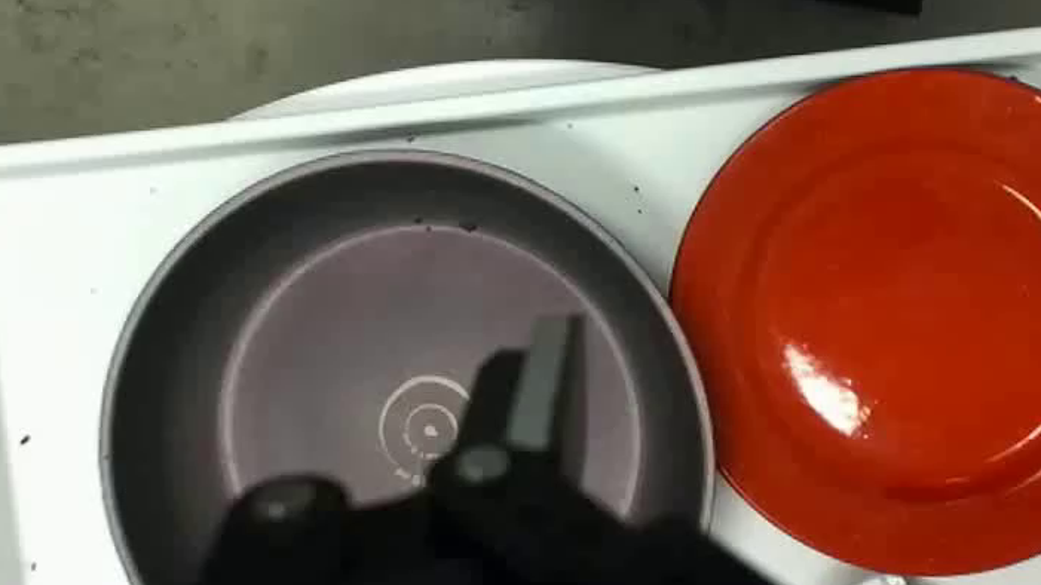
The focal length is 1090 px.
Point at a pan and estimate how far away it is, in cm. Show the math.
Location: (385, 262)
Edges: (103, 422), (668, 310)
Apparent size = √((668 − 103)² + (422 − 310)²) = 576 px
True size ≈ 28.3 cm
Depth = focal length × true size / apparent size = 1090 × 28.3 / 576 = 53.6 cm
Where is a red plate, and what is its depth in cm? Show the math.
Location: (933, 294)
Edges: (868, 78), (1011, 562)
Apparent size = √((1011 − 868)² + (562 − 78)²) = 505 px
True size ≈ 25.1 cm
Depth = focal length × true size / apparent size = 1090 × 25.1 / 505 = 54.2 cm
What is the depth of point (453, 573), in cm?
11.3
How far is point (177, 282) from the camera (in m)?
0.541
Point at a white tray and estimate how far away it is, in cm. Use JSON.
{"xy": [55, 217], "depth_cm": 60.4}
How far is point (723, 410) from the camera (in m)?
0.559
